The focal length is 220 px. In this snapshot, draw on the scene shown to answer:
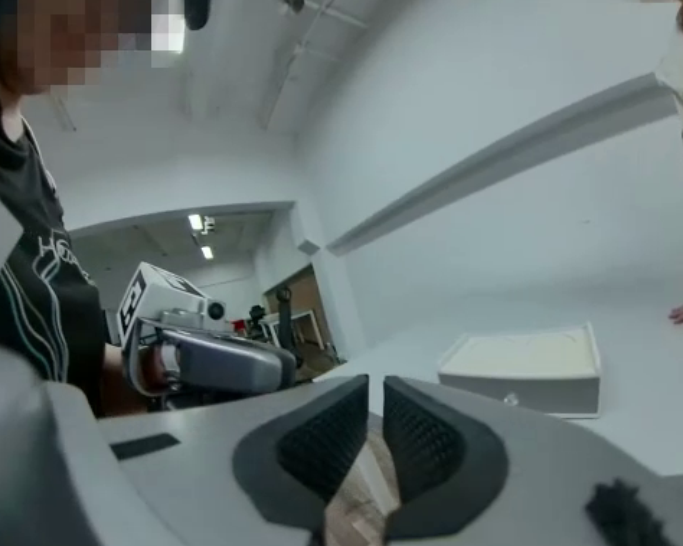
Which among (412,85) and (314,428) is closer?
(314,428)

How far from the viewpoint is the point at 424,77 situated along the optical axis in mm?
1005

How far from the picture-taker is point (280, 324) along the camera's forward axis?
2.199 metres

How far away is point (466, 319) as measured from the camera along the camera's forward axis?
723mm

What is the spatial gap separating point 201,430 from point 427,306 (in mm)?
1726

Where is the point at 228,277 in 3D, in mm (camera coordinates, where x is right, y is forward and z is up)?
(-3301, 6139, -134)

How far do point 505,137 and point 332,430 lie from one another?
4.116 ft

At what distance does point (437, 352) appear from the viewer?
55.4 centimetres

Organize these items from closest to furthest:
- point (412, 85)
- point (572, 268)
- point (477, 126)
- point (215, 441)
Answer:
point (215, 441) → point (572, 268) → point (477, 126) → point (412, 85)

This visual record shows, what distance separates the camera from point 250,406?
7.4 centimetres

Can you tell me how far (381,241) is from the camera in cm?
192.7

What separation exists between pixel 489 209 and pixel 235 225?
5.445 metres

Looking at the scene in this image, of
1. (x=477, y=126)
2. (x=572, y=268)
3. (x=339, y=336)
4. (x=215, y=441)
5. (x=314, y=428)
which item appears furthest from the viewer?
(x=339, y=336)

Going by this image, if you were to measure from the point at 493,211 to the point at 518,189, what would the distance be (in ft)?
0.609

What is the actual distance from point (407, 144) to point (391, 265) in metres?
1.004

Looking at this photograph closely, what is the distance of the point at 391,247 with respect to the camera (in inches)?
71.98

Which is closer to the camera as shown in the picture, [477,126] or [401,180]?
[477,126]

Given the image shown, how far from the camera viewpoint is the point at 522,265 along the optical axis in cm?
93.8

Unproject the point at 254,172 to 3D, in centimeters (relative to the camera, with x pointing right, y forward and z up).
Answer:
(-106.2, 241.4, 118.1)

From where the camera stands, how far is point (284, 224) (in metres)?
3.868

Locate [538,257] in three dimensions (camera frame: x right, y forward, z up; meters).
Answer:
(1.017, 0.855, 0.079)

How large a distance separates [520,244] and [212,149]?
3.080m

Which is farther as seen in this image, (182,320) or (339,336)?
(339,336)
